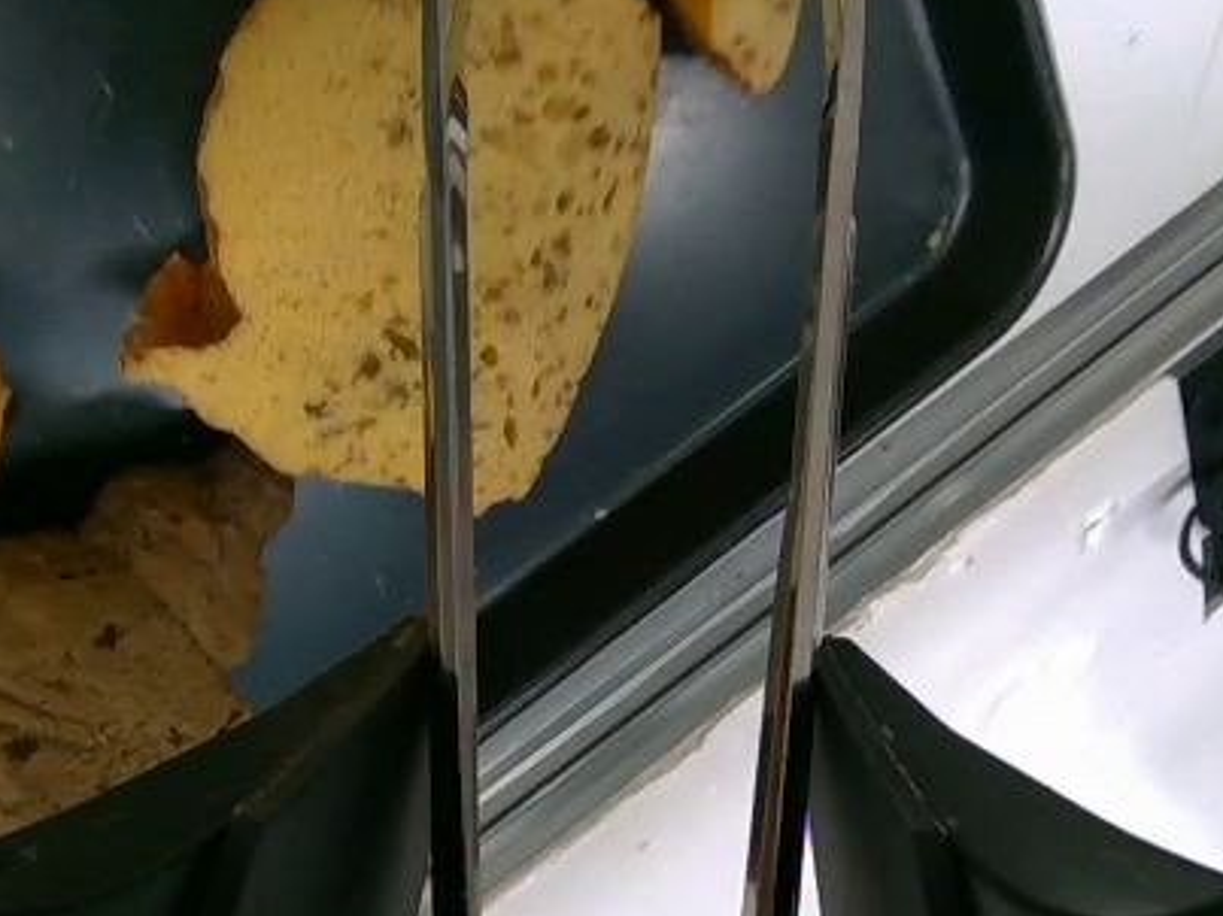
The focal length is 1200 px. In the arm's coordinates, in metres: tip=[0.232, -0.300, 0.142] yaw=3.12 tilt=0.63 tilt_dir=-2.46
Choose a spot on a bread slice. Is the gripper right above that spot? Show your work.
Bread slice: at (286, 338)
Spot straight below the gripper: (377, 377)
Error right in the image ≈ -0.015 m
Error up in the image ≈ 0.011 m
Image right, in the arm's axes = (cos(yaw), sin(yaw)) = (cos(3.12), sin(3.12)) = (-1.000, 0.022)
Image up, in the arm's axes = (-sin(yaw), cos(yaw)) = (-0.022, -1.000)
Move = error right × image right + error up × image up = -0.015 × (-1.000, 0.022) + 0.011 × (-0.022, -1.000) = (0.015, -0.011) m
Goal = tip + move = (0.232, -0.300) + (0.015, -0.011) = (0.247, -0.311) m
Length of the move = √(0.015² + (-0.011)²) = 0.019 m
Lined up (within 0.02 m)? 0.019 < 0.02, so yes
